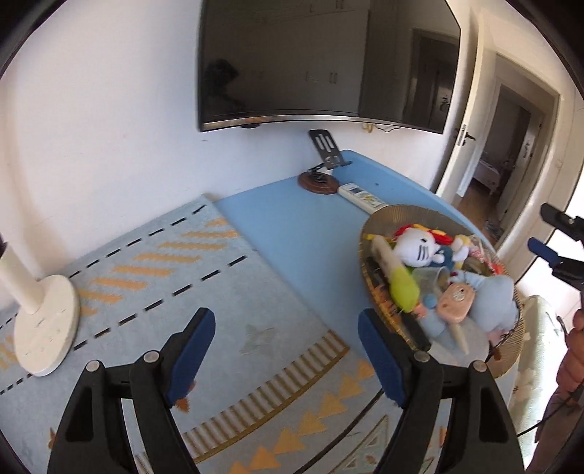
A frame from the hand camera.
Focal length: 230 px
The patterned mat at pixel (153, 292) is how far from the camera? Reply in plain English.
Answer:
234 mm, roughly.
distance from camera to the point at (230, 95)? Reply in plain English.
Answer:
I'd say 184 mm.
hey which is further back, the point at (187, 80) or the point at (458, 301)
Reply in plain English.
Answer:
The point at (187, 80) lies farther out.
